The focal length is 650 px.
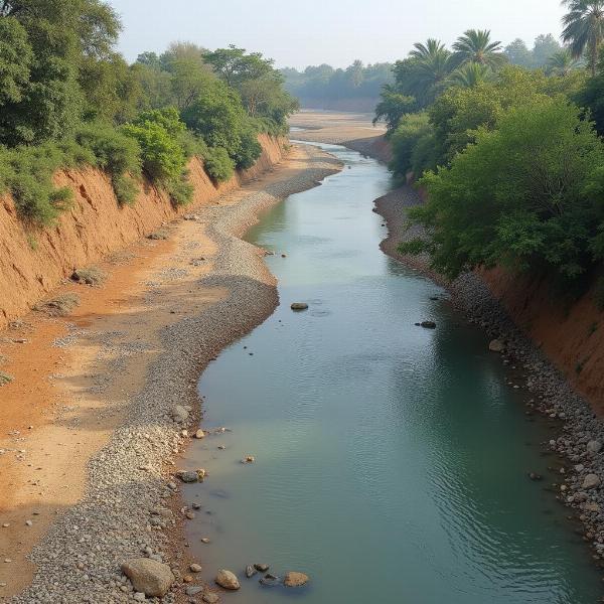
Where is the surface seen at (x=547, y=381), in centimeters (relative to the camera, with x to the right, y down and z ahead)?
(821, 265, 2186)

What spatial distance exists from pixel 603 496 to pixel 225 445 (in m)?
9.94

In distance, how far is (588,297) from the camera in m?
22.2

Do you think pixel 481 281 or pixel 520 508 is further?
pixel 481 281

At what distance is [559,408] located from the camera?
20188mm

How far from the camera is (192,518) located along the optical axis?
611 inches

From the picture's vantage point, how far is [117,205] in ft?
123

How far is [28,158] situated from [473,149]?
61.5 feet

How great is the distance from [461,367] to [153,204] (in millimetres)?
26174

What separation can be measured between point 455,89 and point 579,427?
37353 millimetres

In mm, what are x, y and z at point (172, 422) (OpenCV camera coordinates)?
(-3878, 3607, 19562)

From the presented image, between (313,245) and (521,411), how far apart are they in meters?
24.2

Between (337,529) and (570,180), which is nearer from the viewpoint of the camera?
(337,529)

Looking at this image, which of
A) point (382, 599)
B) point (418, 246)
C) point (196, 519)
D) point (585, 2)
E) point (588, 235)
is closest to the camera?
point (382, 599)

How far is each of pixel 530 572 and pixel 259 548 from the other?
5.86 m

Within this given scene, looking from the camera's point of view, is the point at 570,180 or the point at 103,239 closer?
the point at 570,180

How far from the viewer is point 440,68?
79.2 meters

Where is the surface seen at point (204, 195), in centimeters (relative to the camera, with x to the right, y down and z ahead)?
(-791, -865, 5312)

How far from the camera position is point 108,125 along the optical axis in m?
39.4

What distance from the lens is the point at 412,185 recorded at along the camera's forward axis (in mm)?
59562

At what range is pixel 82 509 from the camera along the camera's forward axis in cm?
1495

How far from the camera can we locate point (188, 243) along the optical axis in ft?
132

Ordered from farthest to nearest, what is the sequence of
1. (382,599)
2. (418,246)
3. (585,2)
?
(585,2) → (418,246) → (382,599)
